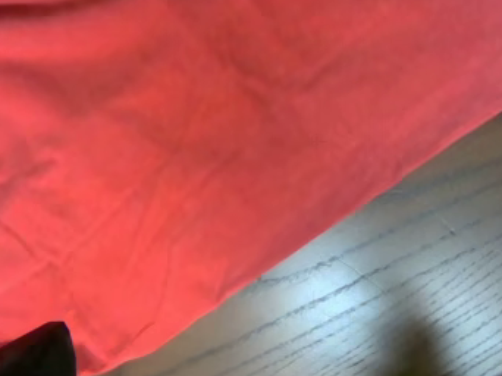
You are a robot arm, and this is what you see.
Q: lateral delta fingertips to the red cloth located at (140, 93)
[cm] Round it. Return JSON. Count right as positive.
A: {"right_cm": -10}
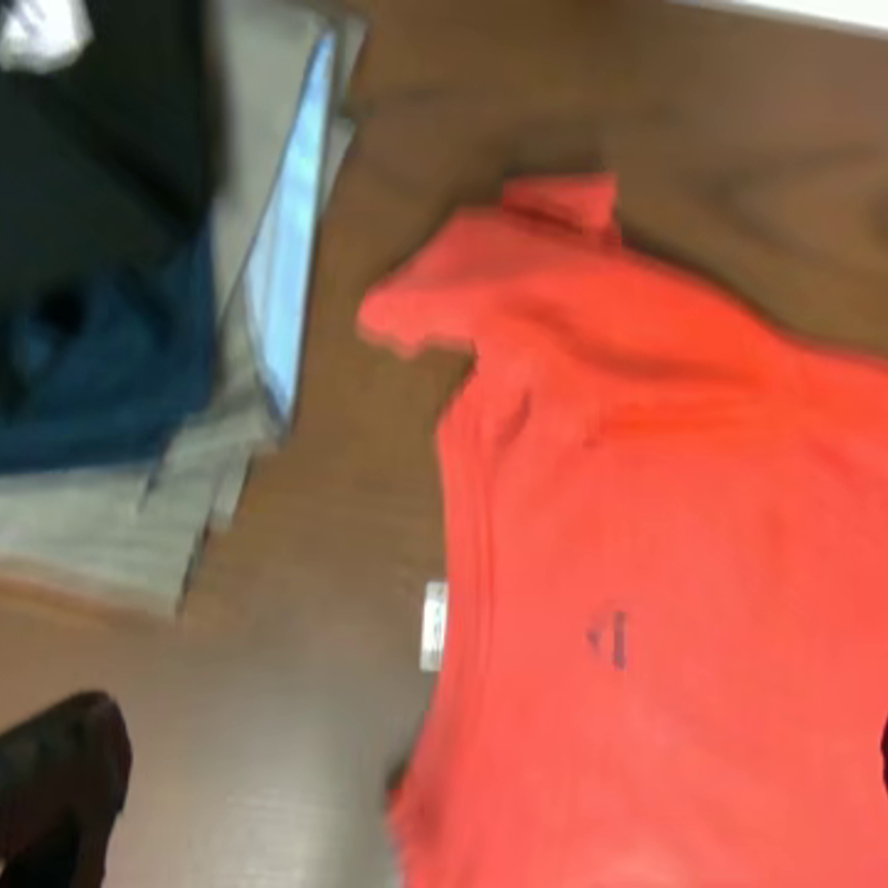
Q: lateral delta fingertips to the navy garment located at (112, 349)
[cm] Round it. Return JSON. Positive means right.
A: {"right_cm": -17}
